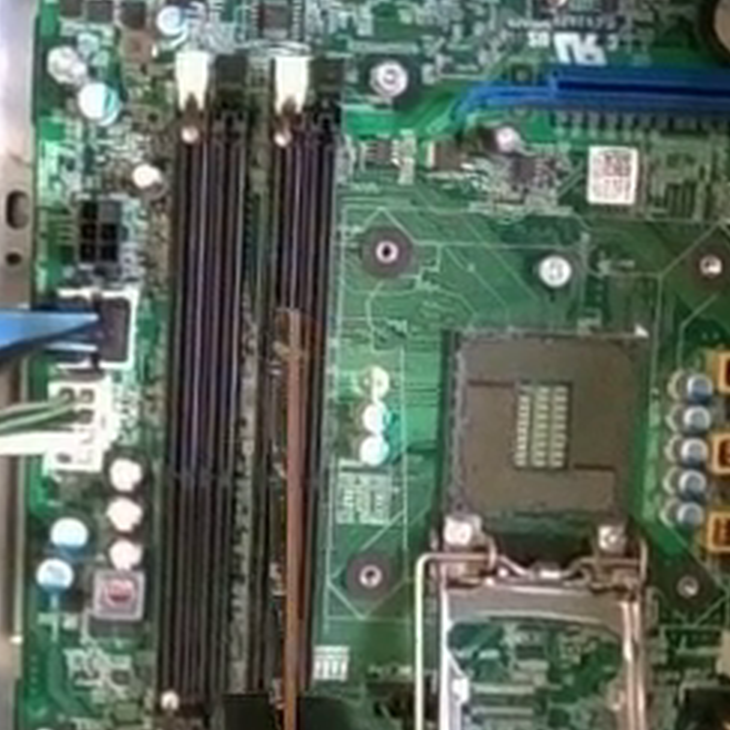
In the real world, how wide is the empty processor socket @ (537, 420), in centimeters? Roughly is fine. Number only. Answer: 4
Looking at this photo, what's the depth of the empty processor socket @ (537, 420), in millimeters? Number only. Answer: 273
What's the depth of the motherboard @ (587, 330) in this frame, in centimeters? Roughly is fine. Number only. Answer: 27
